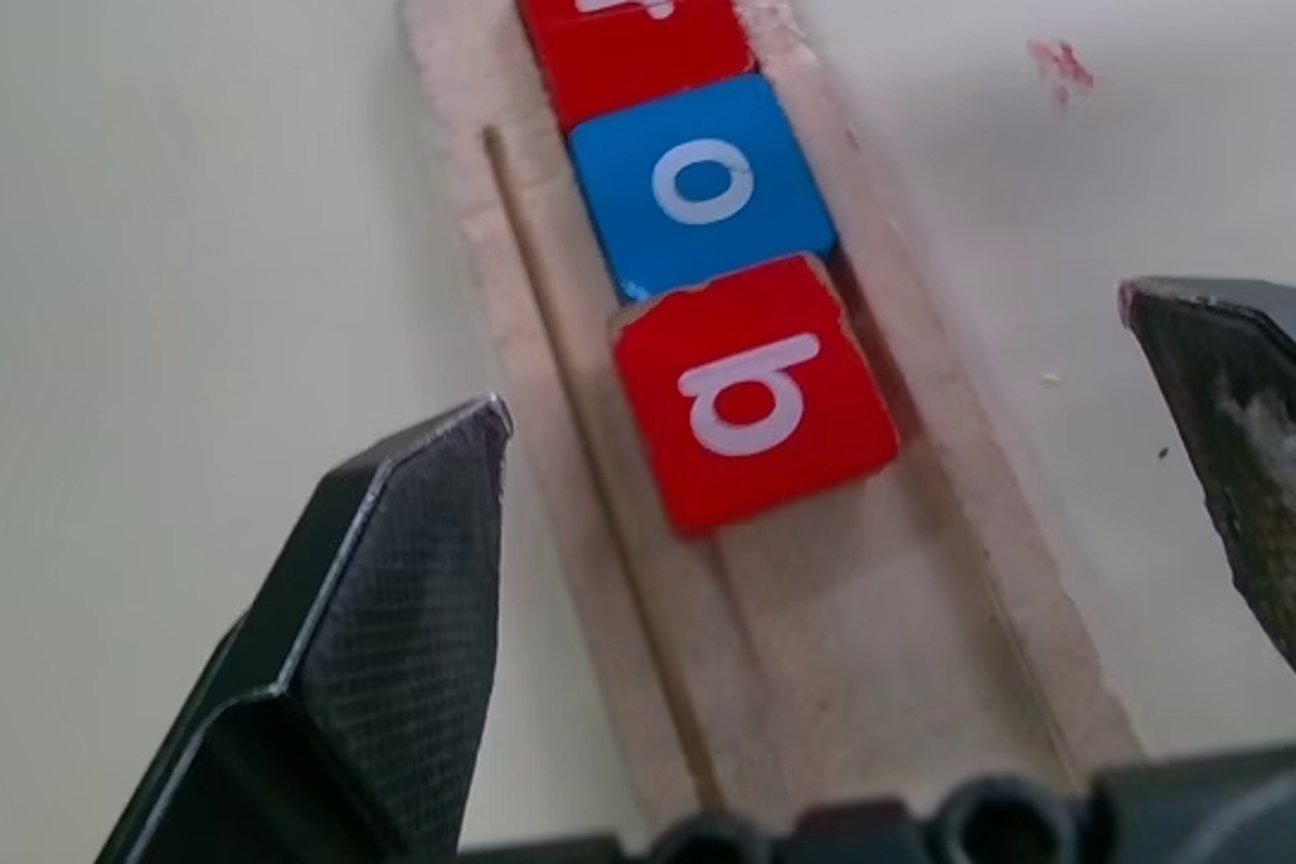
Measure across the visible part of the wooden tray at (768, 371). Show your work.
True size ≈ 5.9 cm
Endpoints: (529, 450), (939, 315)
Apparent size = √((939 - 529)² + (450 - 315)²) = 432 px
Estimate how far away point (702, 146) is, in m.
0.132
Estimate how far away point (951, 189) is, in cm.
13.9
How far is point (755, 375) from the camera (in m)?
0.119
